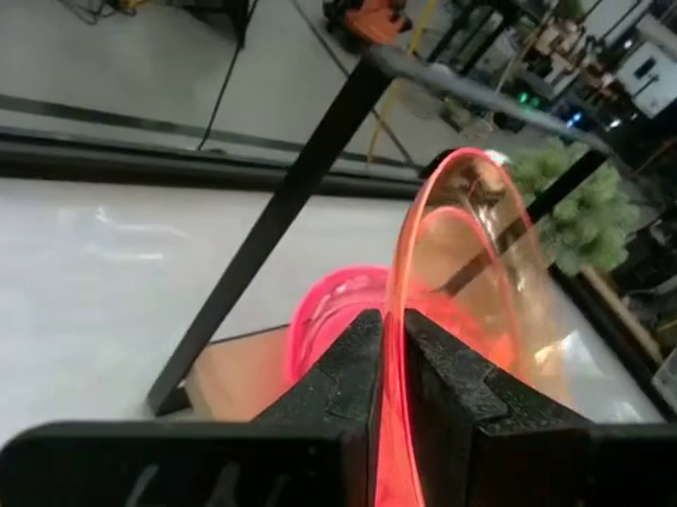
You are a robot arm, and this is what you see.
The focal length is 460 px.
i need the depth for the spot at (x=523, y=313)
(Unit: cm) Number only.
17.5
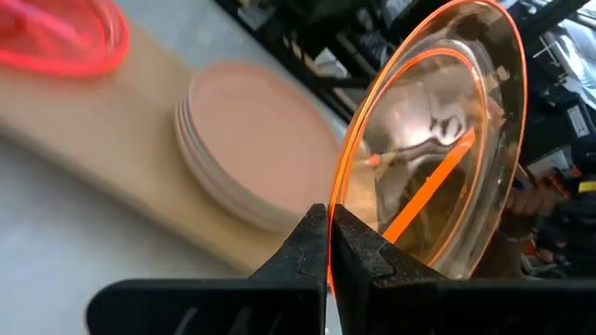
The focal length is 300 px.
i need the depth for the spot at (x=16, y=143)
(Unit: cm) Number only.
23.3
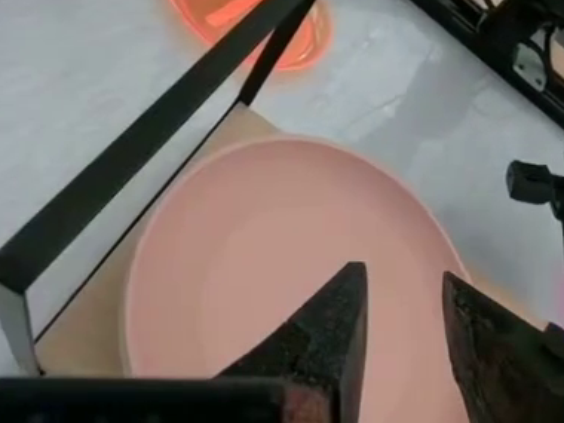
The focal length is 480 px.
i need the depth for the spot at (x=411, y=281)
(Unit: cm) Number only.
28.2
